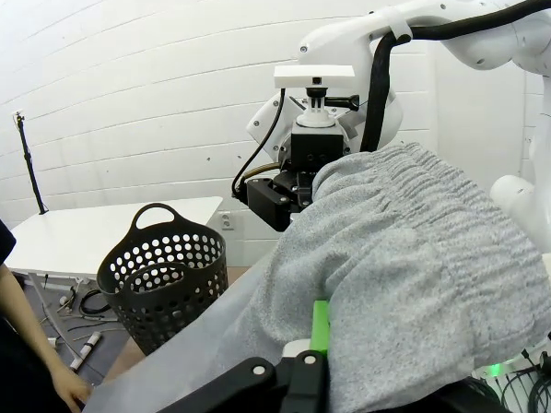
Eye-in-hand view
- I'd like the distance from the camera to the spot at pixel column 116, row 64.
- 170 centimetres.
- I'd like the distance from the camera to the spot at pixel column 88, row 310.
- 209 centimetres.
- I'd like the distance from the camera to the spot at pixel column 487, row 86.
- 149 centimetres.
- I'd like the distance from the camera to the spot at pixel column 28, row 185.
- 205 centimetres.
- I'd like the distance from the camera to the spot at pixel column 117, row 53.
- 168 centimetres.
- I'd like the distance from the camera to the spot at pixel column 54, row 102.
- 180 centimetres.
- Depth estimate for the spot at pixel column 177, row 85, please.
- 173 centimetres.
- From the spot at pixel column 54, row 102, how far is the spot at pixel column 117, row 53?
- Around 58 centimetres, point to point.
